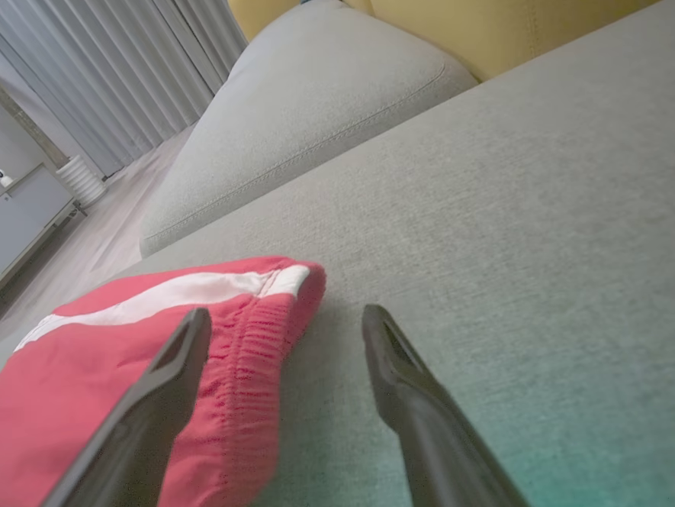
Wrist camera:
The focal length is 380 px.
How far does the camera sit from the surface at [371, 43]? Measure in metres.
Approx. 0.669 metres

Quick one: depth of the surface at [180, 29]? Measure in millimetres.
Approx. 3076 millimetres

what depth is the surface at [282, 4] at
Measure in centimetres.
Approx. 227.2 centimetres

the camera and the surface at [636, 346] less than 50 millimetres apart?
No

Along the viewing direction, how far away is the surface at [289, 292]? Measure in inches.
Approx. 5.6 inches

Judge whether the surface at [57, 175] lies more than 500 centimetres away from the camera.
No

